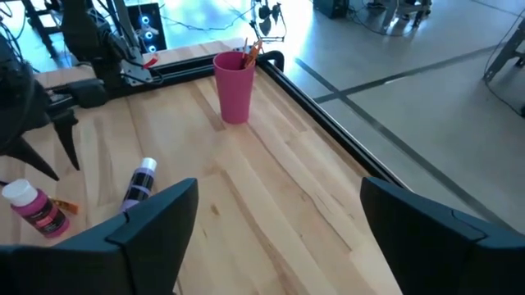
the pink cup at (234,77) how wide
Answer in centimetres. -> I'd say 6.5 centimetres.
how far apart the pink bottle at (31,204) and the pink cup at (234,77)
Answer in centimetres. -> About 33.9 centimetres.
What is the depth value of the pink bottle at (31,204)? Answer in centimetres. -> Roughly 32.5 centimetres.
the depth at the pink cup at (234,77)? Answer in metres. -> 0.476 metres or so.
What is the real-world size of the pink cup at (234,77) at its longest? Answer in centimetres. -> close to 13.9 centimetres
